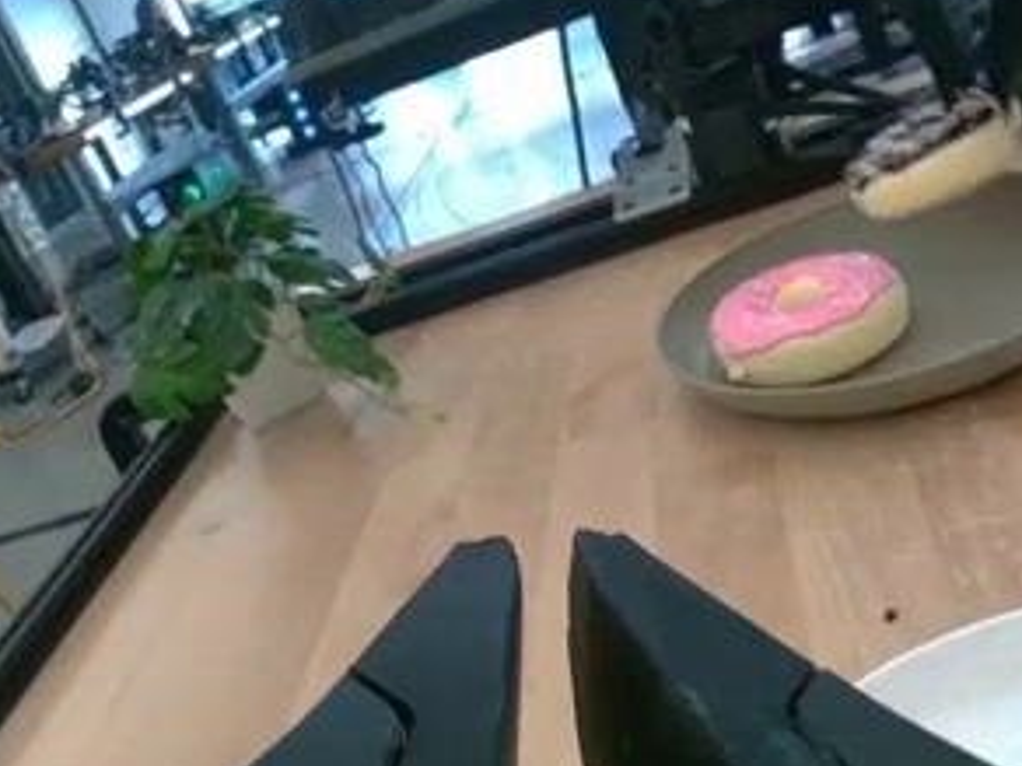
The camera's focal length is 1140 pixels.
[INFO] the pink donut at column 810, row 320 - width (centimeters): 8
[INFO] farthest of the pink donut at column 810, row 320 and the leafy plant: leafy plant
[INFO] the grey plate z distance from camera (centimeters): 49
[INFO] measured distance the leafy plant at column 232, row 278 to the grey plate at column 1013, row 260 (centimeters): 40
